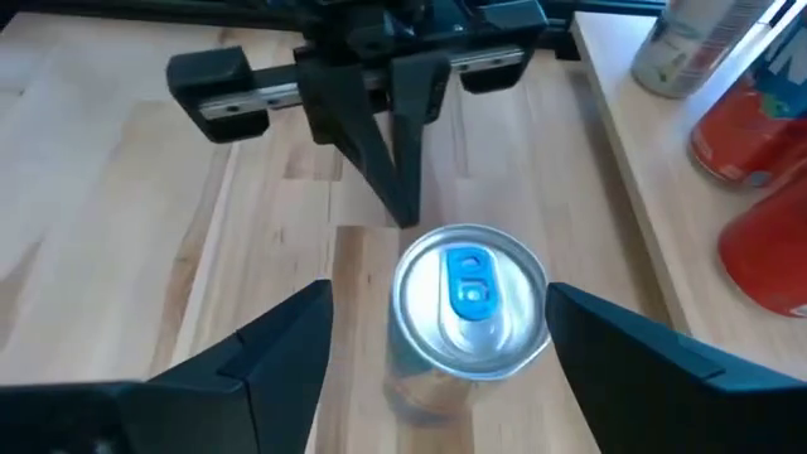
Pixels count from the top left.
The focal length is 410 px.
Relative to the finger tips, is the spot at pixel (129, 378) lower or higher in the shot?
The spot at pixel (129, 378) is lower in the shot.

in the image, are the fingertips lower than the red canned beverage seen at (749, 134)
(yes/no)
Yes.

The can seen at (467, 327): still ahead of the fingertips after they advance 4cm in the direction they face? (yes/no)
no

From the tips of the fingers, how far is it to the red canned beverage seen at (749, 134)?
Something like 10.0in.

